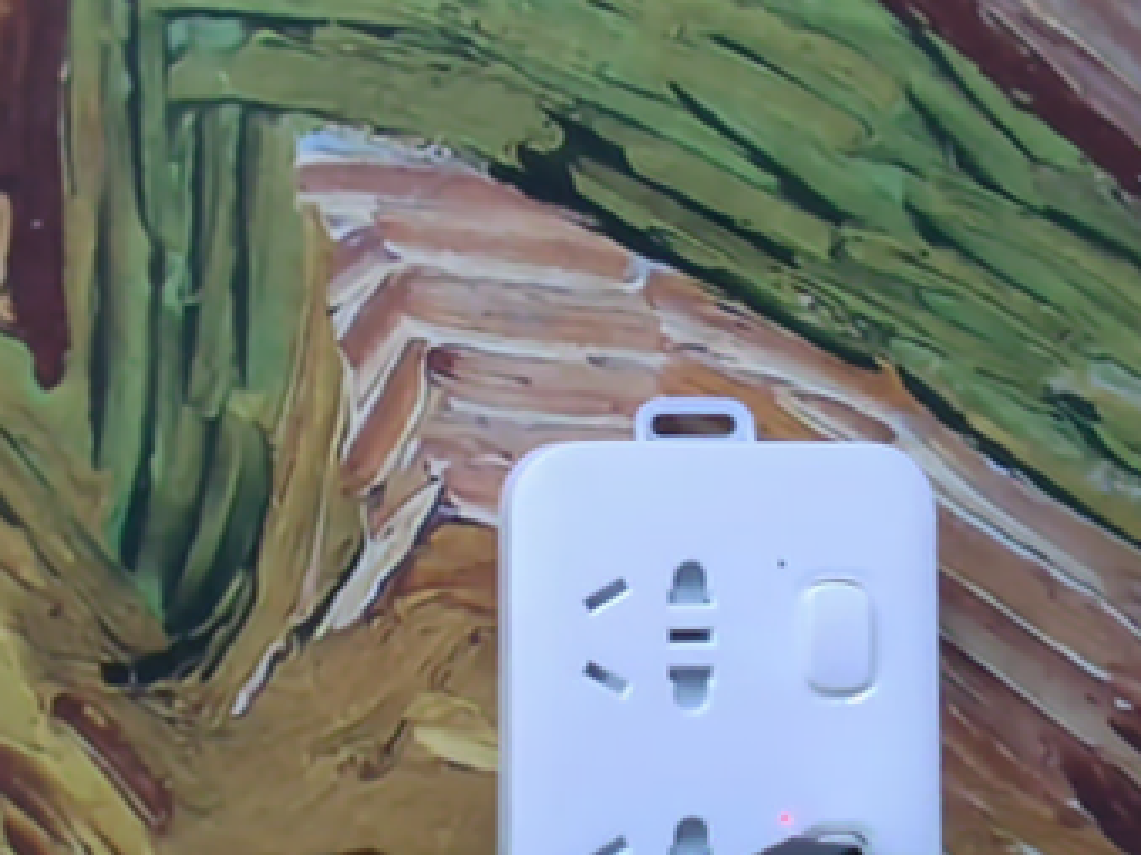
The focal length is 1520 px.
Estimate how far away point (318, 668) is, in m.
0.267
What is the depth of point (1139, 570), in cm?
29.0
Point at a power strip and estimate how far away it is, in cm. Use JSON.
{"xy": [715, 553], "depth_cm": 24.8}
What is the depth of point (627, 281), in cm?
27.7
